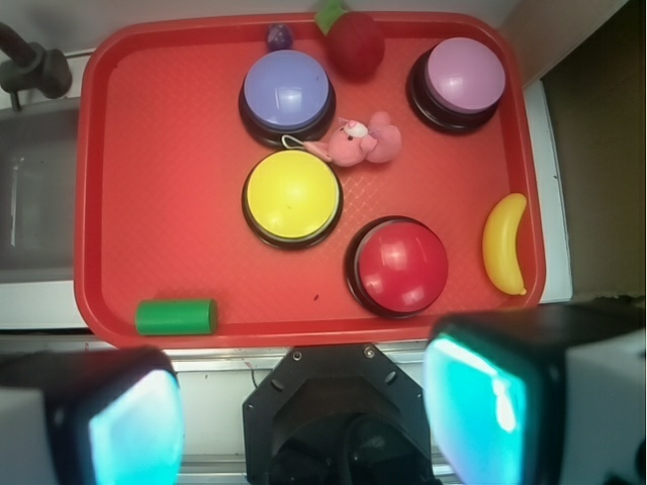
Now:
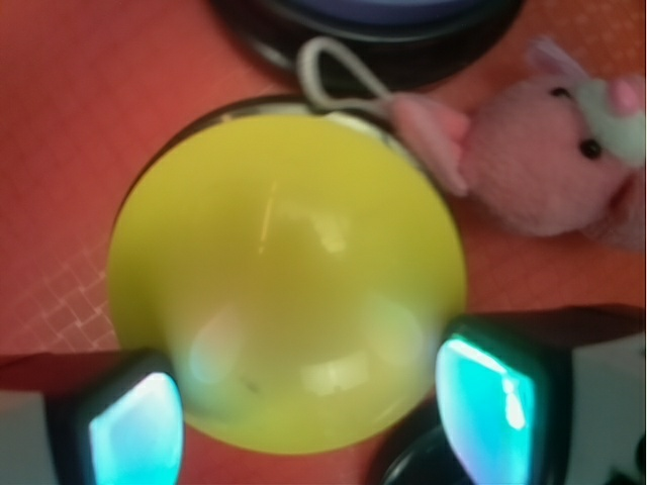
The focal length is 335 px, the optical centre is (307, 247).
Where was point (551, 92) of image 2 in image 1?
[340, 130]
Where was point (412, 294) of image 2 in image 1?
[320, 181]
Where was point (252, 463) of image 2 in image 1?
[301, 276]
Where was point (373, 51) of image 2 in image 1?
[298, 135]
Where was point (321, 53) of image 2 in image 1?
[285, 138]
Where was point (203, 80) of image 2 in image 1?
[255, 156]
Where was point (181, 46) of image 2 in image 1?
[246, 149]
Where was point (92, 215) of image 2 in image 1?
[230, 203]
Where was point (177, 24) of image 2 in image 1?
[244, 143]
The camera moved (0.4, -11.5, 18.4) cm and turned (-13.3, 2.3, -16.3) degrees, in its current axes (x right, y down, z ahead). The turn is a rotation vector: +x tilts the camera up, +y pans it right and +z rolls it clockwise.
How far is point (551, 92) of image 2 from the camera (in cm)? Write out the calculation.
Same point in image 1: (340, 130)
Lens distortion: too large to triangulate
Depth ≈ 6.1 cm
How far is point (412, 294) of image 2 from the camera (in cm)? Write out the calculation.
Same point in image 1: (320, 181)
Lens distortion: small
Corrected for the turn = (320, 181) rotated by (13.3, -2.3, 16.3) degrees = (338, 101)
Disparity in y = 101 - 294 = -193 px
Pixels from centre = 101 - 247 = -146 px
Depth = (focal length * move down - pixels from centre * move ahead) / disparity = (335 * (-11.5) - (-146) * 18.4) / (-193) = (-3852.5 - (-2686.4)) / (-193) = -1166.1 / (-193) = 6.0 cm
